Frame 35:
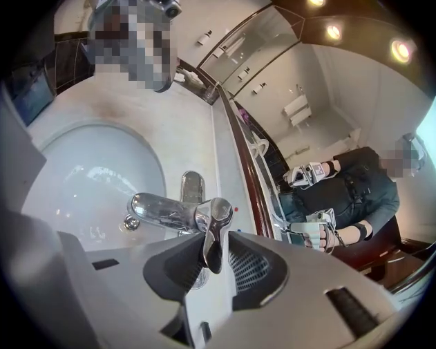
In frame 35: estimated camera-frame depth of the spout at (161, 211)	112 mm
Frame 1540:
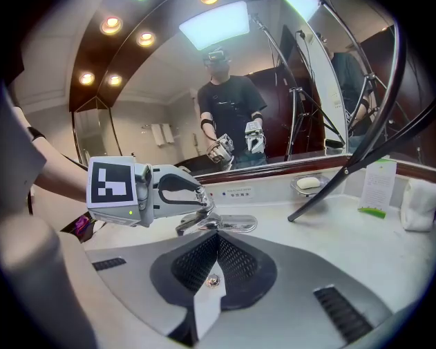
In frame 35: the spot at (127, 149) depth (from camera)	230 mm
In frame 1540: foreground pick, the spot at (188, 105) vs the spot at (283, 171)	the spot at (283, 171)
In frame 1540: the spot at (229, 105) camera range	740 mm
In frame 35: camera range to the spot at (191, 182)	265 mm
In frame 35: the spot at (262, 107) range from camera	1198 mm
